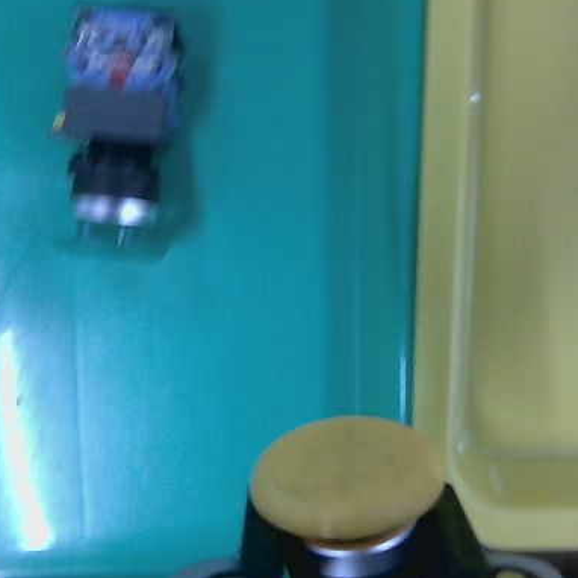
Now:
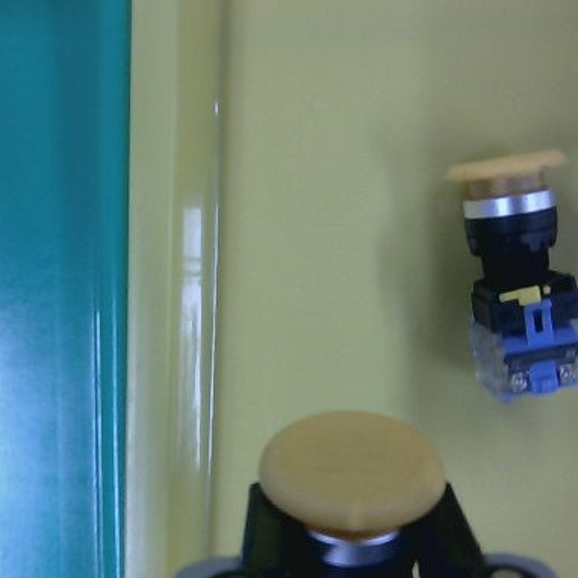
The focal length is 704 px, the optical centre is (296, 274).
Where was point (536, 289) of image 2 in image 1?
out of view
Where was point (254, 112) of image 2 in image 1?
out of view
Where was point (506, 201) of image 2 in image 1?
out of view
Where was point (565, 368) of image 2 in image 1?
out of view
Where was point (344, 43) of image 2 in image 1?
out of view
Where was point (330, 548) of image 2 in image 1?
moved
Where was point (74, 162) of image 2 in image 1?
out of view
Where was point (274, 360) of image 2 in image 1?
[543, 128]
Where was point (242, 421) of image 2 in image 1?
[511, 193]
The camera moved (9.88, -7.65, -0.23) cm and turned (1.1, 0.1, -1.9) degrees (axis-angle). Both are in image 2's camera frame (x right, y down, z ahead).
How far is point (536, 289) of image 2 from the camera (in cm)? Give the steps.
In image 1: out of view, so can't triangulate
Depth by eye ≈ 21.7 cm
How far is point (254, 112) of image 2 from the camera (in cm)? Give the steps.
In image 1: out of view, so can't triangulate
Depth by eye ≈ 24.7 cm
